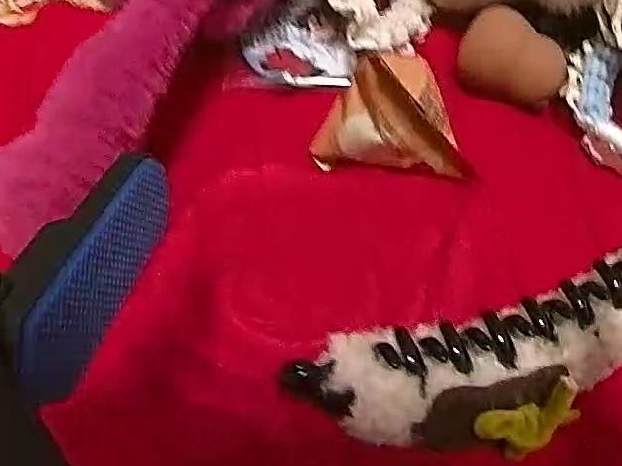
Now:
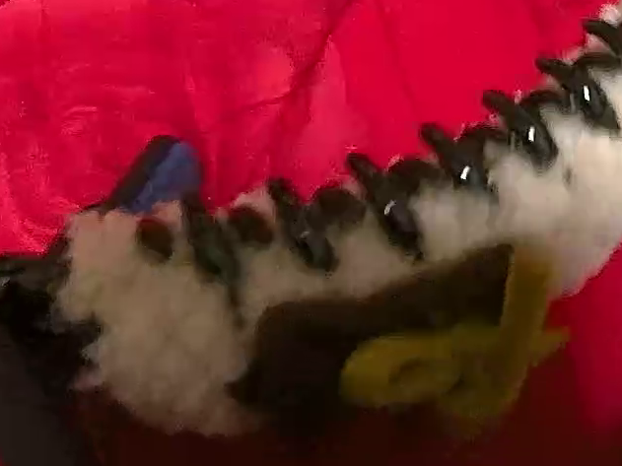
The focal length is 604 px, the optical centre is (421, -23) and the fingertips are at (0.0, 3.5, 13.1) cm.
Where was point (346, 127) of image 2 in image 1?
[471, 284]
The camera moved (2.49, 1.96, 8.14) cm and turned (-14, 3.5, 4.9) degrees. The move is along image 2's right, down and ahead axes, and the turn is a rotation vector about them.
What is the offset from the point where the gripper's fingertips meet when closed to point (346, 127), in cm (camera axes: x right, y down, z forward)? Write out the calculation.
Same point in image 1: (471, 284)
Lens distortion: too large to triangulate
Depth ≈ 10.9 cm
Right of the camera = (x - centre x) * depth / focal length = (346 - 421) * 10.9 / 604 = -1.4 cm
Down from the camera = (y - centre y) * depth / focal length = (127 - (-23)) * 10.9 / 604 = 2.7 cm
Offset = (right, down, depth) - fingertips = (-1.4, 2.7, 10.9) - (0.0, 3.5, 13.1) = (-1.4, -0.8, -2.2) cm
Would closing now pinch that exact spot? maybe
